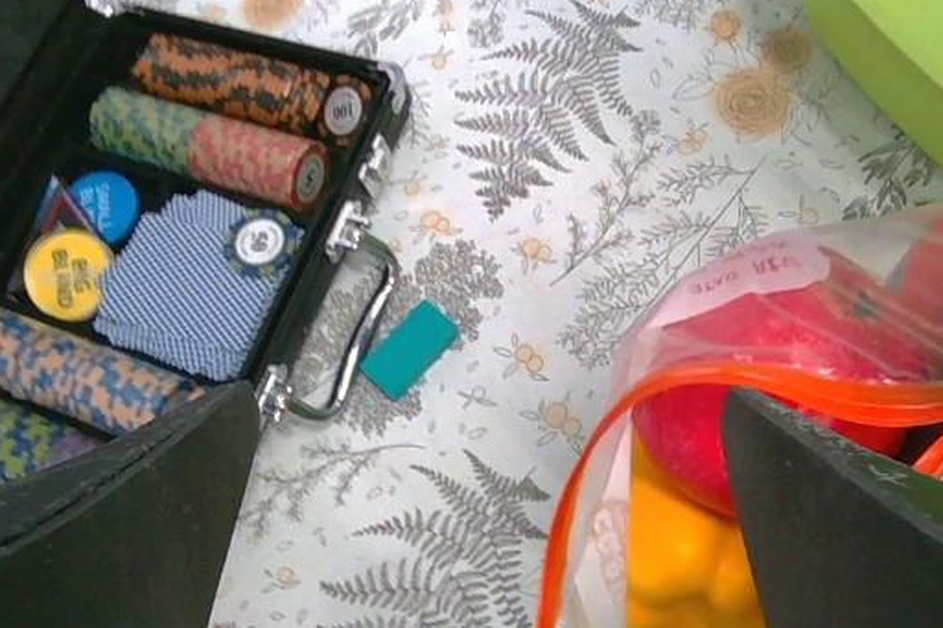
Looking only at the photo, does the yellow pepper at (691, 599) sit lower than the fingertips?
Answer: yes
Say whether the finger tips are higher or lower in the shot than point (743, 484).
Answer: higher
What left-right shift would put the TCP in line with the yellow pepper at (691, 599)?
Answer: 5.7 cm to the right
